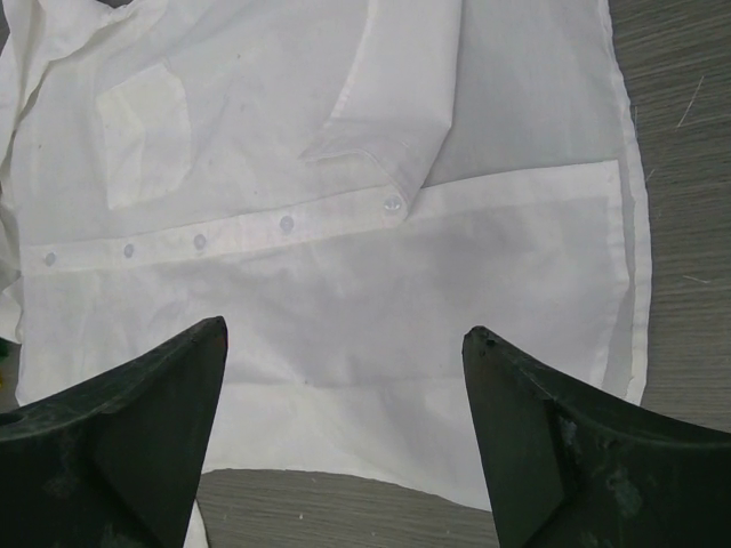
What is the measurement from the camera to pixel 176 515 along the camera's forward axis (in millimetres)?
107

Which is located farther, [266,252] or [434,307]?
[266,252]

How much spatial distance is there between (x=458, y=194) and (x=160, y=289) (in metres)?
0.275

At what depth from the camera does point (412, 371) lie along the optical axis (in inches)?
13.30

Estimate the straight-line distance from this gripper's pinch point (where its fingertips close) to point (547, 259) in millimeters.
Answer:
190

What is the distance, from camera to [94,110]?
46.2 centimetres

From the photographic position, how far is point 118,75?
44.5cm

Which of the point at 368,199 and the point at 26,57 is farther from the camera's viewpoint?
the point at 26,57

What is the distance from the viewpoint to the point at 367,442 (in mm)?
354

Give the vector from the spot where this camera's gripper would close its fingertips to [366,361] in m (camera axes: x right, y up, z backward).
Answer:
(0.007, -0.045, -0.203)

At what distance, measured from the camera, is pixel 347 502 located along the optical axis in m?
0.362

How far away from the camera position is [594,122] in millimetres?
285

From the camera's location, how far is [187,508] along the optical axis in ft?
0.379

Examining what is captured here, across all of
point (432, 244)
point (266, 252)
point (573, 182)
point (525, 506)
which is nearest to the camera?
point (525, 506)

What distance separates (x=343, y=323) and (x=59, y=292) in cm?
31.5

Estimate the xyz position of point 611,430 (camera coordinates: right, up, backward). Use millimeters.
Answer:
(34, -21, -68)

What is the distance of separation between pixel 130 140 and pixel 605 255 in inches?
15.81

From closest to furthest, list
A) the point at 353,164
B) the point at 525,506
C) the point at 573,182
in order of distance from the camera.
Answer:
the point at 525,506 → the point at 573,182 → the point at 353,164

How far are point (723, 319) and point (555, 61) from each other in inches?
6.71

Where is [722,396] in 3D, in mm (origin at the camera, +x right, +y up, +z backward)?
(188, -65, -263)

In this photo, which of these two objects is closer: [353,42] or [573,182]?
[573,182]

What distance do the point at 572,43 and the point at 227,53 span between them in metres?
0.257

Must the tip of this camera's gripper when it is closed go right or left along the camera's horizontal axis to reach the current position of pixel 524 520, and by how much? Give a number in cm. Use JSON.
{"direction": "right", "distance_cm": 3.8}

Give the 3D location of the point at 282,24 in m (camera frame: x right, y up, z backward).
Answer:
(-0.063, 0.190, -0.373)

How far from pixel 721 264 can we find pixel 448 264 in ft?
0.482

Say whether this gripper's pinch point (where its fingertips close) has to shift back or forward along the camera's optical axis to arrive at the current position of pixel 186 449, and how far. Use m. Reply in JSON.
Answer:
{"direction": "back", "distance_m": 0.036}

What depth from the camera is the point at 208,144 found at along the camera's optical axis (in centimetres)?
40.4
